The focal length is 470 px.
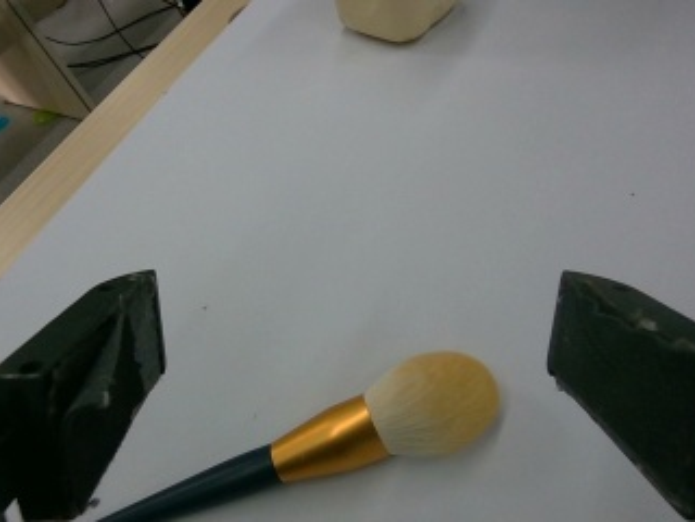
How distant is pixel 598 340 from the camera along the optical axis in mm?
80

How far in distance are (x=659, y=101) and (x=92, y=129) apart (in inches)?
17.67

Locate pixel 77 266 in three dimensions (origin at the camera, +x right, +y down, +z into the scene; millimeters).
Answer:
(-183, 4, 308)

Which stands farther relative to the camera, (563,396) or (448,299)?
(448,299)

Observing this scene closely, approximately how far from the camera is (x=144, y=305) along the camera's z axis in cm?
8.6

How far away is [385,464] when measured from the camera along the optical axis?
0.680ft

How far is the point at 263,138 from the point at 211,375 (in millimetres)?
180

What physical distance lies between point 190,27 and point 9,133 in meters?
1.55

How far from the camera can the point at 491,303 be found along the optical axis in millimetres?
242

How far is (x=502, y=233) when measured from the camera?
263 millimetres

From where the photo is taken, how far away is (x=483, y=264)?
0.836 feet

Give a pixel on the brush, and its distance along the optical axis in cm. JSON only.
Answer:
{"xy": [381, 418], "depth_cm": 19.0}

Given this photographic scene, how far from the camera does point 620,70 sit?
1.034ft

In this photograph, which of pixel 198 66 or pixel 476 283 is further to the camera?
pixel 198 66

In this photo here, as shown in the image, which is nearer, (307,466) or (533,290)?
(307,466)

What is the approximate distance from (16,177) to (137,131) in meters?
1.44

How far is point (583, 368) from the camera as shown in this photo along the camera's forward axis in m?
0.08

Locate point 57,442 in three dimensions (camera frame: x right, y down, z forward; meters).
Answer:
(-0.039, 0.025, 0.061)
